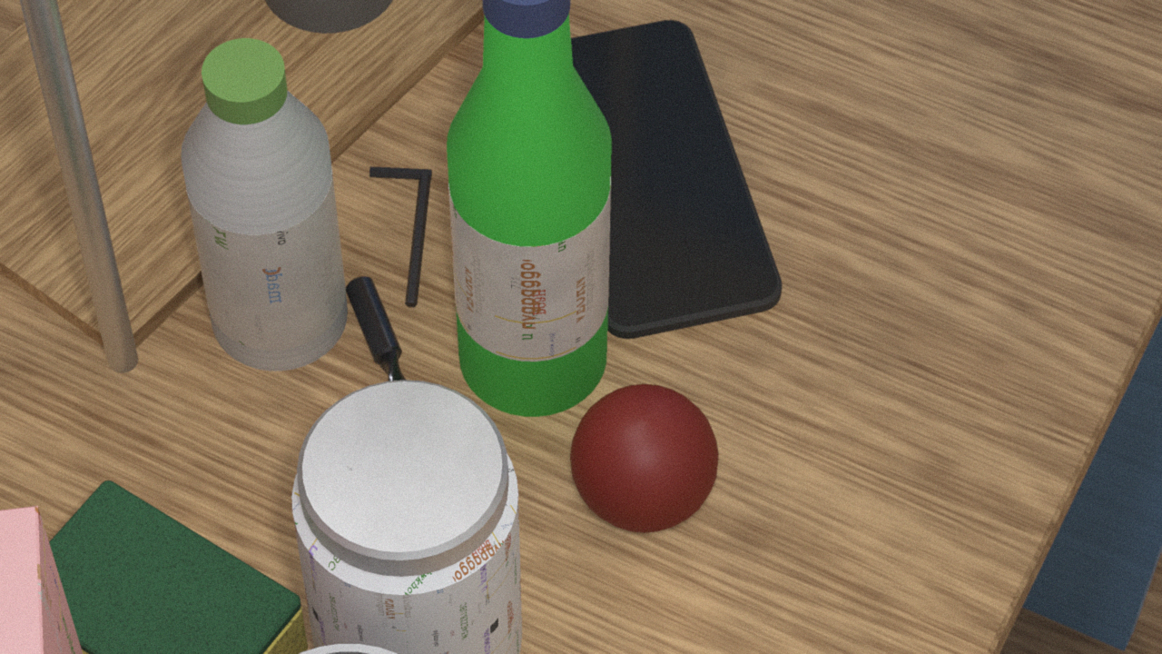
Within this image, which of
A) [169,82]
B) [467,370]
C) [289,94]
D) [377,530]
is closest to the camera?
[377,530]

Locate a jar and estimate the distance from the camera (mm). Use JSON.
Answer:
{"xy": [409, 524], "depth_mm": 942}

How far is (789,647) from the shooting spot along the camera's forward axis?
3.477 feet

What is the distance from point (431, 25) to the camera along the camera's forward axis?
1.219 meters

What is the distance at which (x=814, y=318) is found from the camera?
1.145 m

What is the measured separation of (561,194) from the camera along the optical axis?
1.003 meters

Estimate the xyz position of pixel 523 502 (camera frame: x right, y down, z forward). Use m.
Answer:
(-0.022, 0.069, 1.095)

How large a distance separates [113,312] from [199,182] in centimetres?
8.1

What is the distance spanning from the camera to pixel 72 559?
1.035 meters

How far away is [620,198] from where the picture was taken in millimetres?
1169

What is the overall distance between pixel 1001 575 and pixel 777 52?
0.271 m

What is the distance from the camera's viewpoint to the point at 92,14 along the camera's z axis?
122.3 cm

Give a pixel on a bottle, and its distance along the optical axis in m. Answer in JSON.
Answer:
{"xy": [530, 217], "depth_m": 1.008}

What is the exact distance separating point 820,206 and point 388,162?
183 millimetres

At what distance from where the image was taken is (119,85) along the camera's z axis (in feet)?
3.937

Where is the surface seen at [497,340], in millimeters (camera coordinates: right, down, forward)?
(-32, 5, 1078)

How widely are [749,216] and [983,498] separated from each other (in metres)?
0.157

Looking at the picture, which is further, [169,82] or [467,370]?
[169,82]

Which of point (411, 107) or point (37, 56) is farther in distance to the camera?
point (411, 107)
